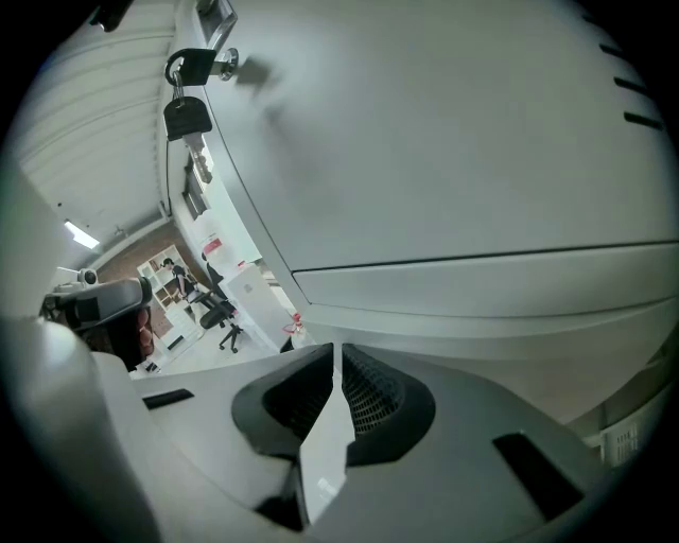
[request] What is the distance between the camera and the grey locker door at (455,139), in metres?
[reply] The camera is 0.031 m from the grey locker door at (455,139).
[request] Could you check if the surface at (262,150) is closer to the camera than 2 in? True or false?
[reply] False
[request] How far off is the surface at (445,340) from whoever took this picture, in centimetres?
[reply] Somewhere near 6.3 cm.
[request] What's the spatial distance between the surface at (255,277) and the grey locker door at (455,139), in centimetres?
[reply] 131.5 cm
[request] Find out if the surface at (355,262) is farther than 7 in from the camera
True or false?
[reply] False
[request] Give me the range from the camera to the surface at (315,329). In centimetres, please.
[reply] 12.9 cm.
